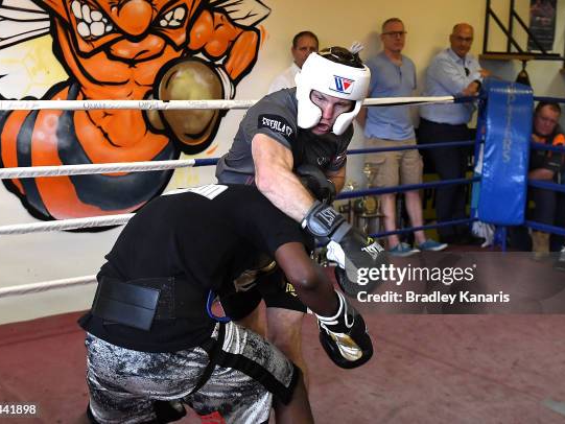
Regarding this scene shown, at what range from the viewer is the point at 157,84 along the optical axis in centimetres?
502

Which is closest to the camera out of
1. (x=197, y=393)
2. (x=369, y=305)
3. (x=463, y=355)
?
(x=197, y=393)

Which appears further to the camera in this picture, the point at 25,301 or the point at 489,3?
the point at 489,3

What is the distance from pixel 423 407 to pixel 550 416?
50cm

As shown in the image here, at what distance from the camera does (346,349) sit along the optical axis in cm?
213

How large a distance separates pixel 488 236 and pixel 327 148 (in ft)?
12.5

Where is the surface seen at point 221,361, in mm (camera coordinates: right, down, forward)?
(-147, 364, 2009)

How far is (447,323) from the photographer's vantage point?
4448 millimetres

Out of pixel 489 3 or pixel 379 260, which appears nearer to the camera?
pixel 379 260

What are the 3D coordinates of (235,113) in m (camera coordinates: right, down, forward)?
(-0.31, -0.64, 5.38)

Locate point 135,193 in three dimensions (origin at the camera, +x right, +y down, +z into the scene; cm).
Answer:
(-89, -11, 500)

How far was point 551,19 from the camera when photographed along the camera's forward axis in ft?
24.9

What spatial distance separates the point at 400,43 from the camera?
596 centimetres

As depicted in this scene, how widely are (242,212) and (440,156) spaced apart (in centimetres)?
449

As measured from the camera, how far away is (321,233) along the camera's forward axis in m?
2.05

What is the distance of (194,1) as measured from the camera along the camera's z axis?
514cm

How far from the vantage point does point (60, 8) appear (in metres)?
4.54

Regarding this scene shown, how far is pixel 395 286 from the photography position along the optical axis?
5156 mm

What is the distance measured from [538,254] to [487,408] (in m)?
2.85

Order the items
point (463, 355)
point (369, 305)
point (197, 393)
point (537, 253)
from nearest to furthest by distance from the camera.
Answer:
point (197, 393)
point (463, 355)
point (369, 305)
point (537, 253)

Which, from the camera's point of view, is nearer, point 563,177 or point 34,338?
point 34,338

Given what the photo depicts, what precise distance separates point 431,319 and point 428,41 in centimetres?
290

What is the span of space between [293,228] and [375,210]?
4074 mm
